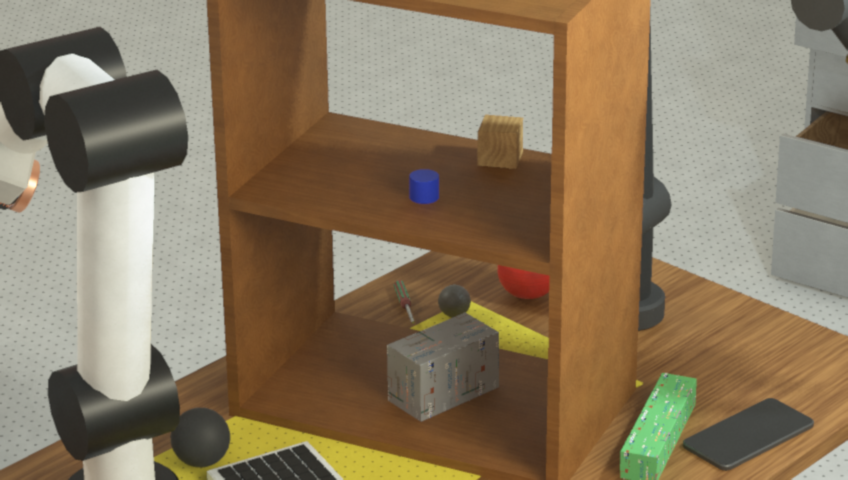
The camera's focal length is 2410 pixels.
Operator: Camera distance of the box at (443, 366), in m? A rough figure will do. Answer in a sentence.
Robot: The camera is separated from the box at (443, 366) by 2.9 metres.
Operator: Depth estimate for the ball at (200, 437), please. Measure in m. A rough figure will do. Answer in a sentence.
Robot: The ball at (200, 437) sits 2.8 metres from the camera.
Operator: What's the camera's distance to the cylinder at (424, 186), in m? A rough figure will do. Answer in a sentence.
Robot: Relative to the camera, the cylinder at (424, 186) sits at a depth of 2.7 metres.
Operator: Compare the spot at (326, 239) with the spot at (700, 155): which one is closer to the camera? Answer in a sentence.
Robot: Comparing how far the spot at (326, 239) and the spot at (700, 155) are from the camera, the nearer is the spot at (326, 239).
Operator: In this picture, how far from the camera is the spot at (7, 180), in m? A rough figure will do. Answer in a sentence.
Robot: Along the camera's viewing axis, the spot at (7, 180) is 2.7 metres out.
